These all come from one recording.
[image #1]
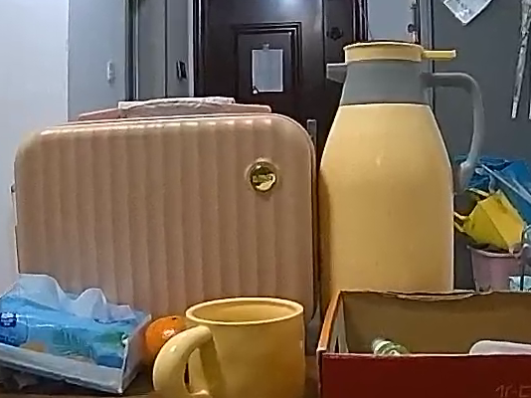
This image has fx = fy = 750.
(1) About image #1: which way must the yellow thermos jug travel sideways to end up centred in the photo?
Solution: left
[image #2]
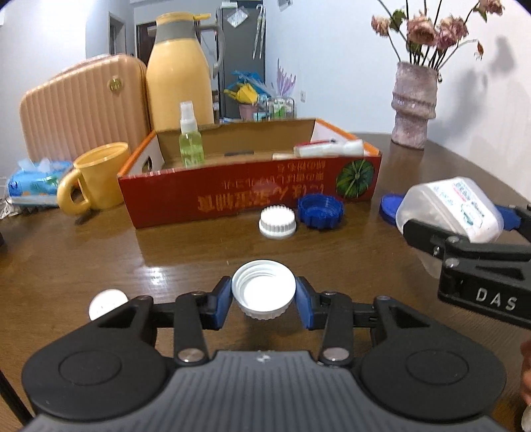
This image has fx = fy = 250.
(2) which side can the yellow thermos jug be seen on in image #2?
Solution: left
